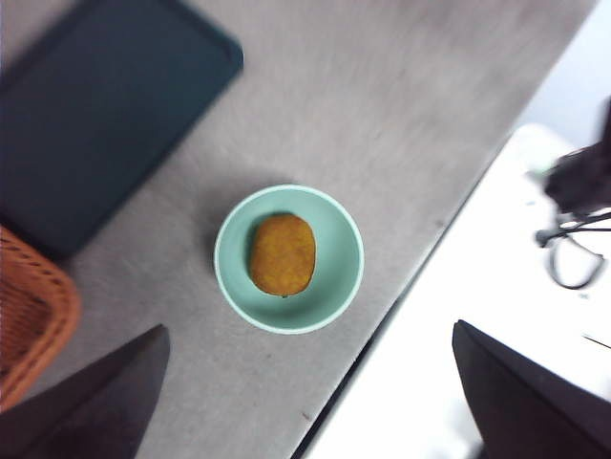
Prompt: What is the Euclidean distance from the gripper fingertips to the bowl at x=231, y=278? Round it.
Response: Approximately 25 centimeters

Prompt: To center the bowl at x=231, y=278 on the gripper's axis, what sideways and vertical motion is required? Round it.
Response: Left by 7 centimeters, then down by 10 centimeters

